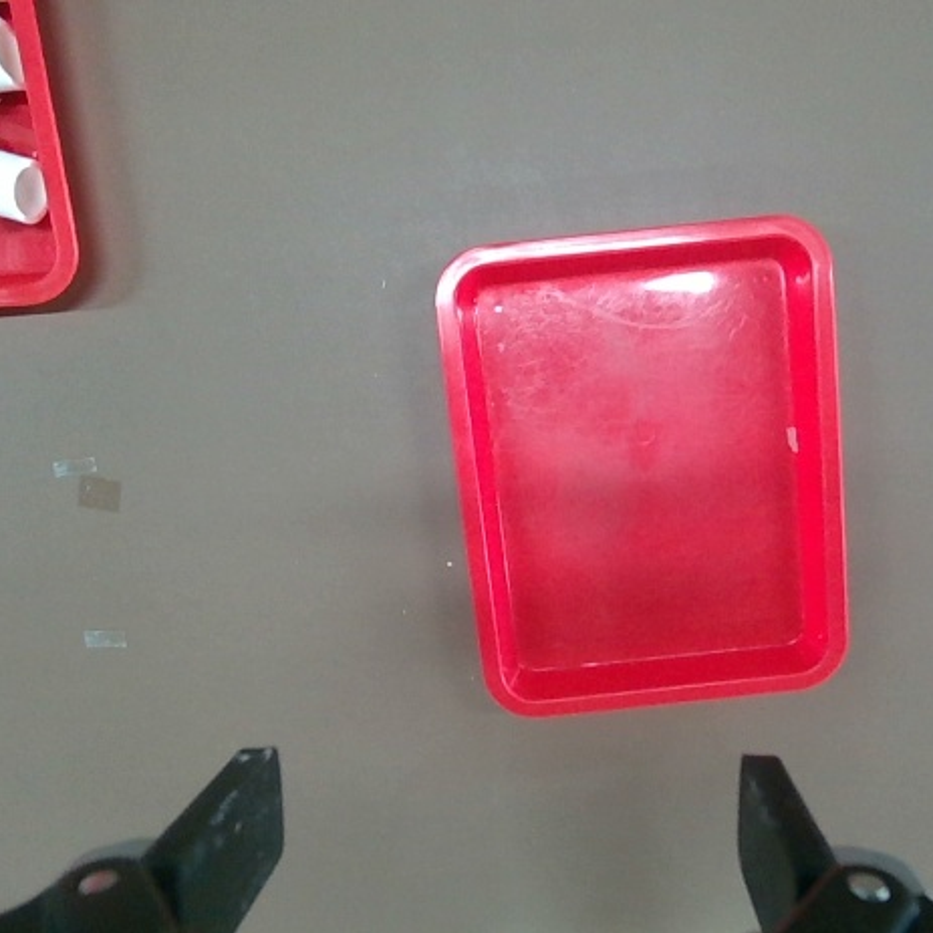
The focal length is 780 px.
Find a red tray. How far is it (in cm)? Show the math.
Pixel: (645, 466)
Edges: (628, 233), (678, 702)
Apparent size = sqrt((678 - 628)^2 + (702 - 233)^2) = 472 px
Real size ≈ 33.1 cm
Distance = focal length * real size / apparent size = 780 * 33.1 / 472 = 54.7 cm
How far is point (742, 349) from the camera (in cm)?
55.4
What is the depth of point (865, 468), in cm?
57.0
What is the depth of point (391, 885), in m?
0.63
